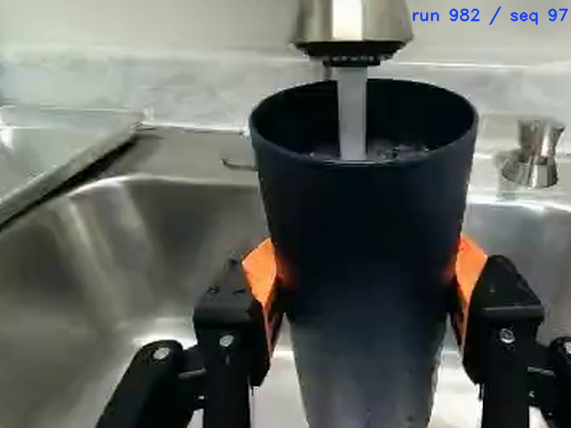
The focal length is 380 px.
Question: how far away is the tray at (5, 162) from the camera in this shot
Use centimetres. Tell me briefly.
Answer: Maybe 52.0 centimeters.

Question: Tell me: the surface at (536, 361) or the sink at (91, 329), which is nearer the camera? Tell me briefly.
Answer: Closer: the surface at (536, 361)

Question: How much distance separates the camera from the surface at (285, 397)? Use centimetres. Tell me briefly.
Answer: Estimated at 43.6 centimeters.

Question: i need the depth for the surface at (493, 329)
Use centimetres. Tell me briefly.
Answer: That's 11.8 centimeters.

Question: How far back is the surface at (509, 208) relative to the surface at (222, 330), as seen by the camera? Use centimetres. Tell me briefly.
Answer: Approximately 19.3 centimeters.

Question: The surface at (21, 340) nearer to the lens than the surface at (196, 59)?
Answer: Yes.

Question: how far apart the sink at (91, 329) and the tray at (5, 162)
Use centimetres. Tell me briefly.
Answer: About 22.7 centimeters.

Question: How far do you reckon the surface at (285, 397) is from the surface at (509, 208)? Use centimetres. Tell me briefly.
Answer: 30.1 centimeters or so.

